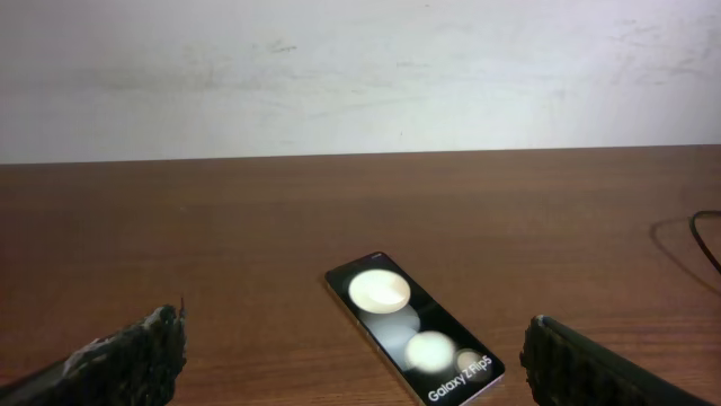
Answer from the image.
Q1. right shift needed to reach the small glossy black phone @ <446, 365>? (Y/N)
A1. Y

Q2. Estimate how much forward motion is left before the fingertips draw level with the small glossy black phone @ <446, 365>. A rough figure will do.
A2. 12 centimeters

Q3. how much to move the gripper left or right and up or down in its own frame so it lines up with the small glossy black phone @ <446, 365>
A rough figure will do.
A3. right: 7 centimeters, down: 16 centimeters

